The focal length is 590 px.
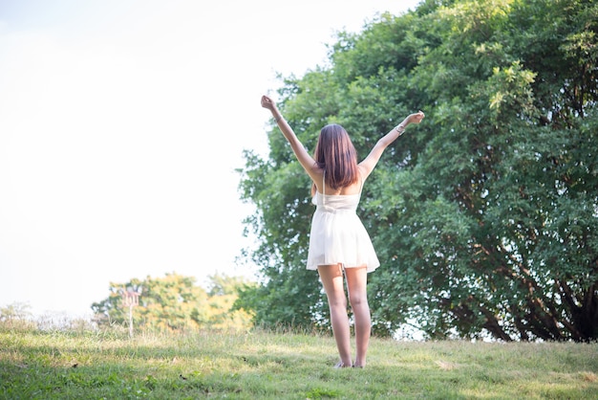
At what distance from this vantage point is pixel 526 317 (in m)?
15.9

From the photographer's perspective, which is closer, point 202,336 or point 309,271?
point 202,336

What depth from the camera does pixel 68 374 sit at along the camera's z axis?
5391mm

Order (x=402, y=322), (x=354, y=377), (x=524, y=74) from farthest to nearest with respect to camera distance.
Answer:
(x=402, y=322), (x=524, y=74), (x=354, y=377)

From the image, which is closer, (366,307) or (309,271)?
(366,307)

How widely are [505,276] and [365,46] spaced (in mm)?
7962

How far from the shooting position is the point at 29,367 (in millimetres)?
5711

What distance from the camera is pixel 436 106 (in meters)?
15.6

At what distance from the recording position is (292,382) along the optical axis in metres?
5.36

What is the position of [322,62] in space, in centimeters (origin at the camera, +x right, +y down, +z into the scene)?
(83, -485, 2102)

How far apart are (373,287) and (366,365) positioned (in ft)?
28.2

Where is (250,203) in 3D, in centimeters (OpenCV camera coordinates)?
(-168, 12, 2064)

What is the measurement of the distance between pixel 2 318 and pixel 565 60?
13261 mm

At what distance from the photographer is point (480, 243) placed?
47.7 ft

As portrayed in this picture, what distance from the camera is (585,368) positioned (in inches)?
266

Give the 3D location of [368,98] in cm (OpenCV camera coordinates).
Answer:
(188, -277, 1614)

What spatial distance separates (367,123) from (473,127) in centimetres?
287

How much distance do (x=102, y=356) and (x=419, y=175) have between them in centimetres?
1004

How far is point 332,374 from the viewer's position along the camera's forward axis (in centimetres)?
565

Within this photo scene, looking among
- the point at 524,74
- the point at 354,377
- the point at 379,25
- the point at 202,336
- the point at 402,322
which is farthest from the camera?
the point at 379,25

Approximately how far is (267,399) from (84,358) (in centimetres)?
249

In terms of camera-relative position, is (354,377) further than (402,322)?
No

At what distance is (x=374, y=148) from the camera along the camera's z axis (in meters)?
6.11
